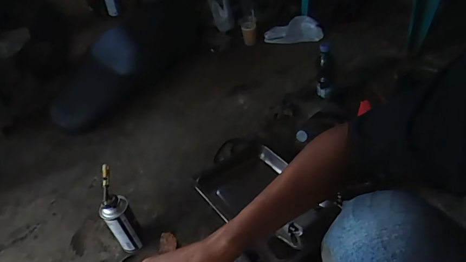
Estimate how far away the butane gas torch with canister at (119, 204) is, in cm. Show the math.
Edge pixels: (101, 169), (143, 245)
Real size ≈ 22.2 cm
Size in the image = √((143 - 101)² + (245 - 169)²) = 87 px
Focal length ≈ 340 px
Distance from the camera = focal length × real size / size in the image = 340 × 22.2 / 87 = 86.8 cm
